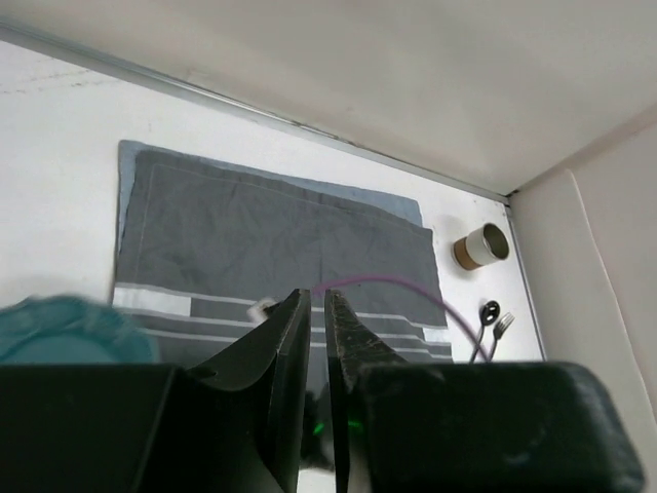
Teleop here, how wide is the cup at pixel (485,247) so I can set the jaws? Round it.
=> 7 cm.
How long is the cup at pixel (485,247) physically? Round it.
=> 10 cm.
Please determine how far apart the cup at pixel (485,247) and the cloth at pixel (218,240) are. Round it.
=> 49 cm.
